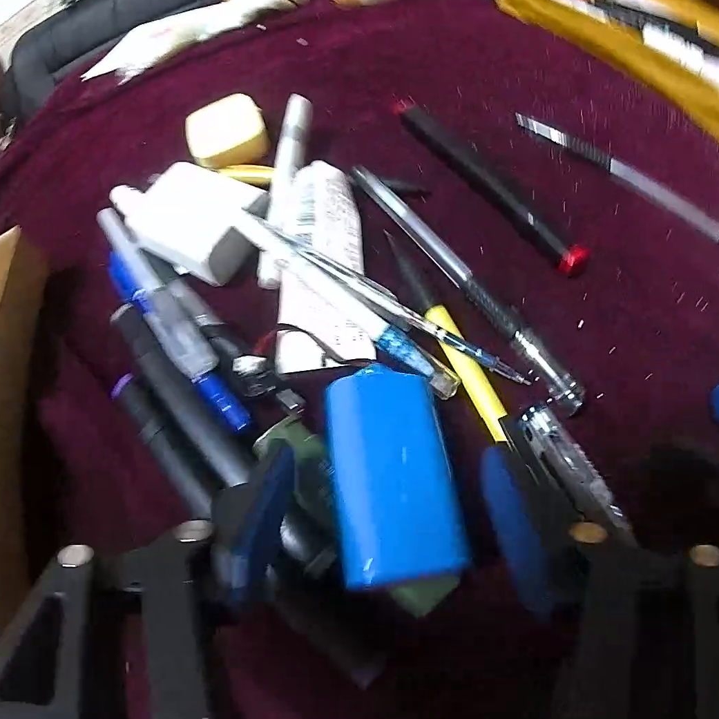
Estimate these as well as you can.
Operator: Point to the maroon tablecloth. Don't guess: give "None" if it isn't shown.
Robot: <638, 304>
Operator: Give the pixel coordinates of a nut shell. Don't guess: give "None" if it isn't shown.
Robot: None
